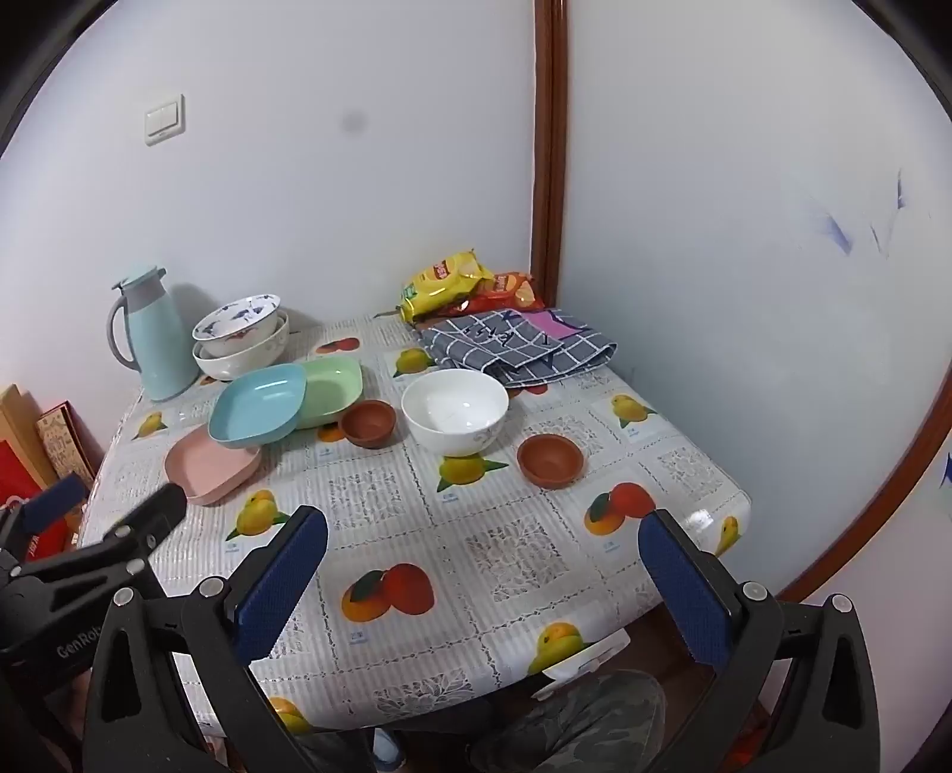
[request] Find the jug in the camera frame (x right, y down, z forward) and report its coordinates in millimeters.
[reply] [-563, -58, 499]
